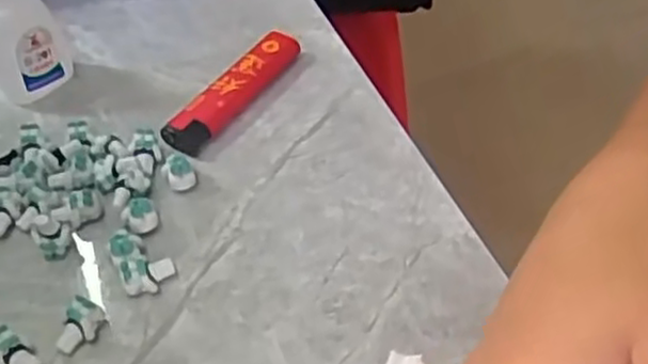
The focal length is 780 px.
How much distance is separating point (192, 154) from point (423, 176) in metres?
0.097

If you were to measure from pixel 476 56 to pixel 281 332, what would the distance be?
1879 millimetres

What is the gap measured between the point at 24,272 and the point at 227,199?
0.082 meters

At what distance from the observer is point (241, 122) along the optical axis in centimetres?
34.0

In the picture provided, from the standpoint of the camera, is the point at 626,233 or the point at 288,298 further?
the point at 288,298

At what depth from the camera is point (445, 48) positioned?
78.41 inches

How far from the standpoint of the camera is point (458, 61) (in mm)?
2024

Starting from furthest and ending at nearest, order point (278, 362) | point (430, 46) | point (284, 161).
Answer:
point (430, 46)
point (284, 161)
point (278, 362)

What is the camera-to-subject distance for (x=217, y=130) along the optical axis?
33.2cm

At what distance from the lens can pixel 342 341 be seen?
0.870 ft

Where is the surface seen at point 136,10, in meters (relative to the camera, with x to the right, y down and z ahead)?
(-0.098, -0.089, 0.403)

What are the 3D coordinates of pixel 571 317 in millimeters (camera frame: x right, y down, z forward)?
(56, 31, 178)

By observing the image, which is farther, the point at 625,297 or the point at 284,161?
the point at 284,161

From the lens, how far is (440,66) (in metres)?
2.002

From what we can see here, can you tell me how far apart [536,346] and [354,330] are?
0.326 feet

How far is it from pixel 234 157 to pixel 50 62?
4.00 inches

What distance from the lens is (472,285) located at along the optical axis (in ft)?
0.909

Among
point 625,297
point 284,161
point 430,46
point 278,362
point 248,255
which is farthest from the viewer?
point 430,46

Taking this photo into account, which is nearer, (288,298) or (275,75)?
(288,298)

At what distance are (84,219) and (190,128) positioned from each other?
0.059 metres

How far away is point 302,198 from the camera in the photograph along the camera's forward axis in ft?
1.013

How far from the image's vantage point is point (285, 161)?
1.060ft

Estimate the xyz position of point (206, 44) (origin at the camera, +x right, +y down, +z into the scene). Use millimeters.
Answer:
(-57, -67, 377)
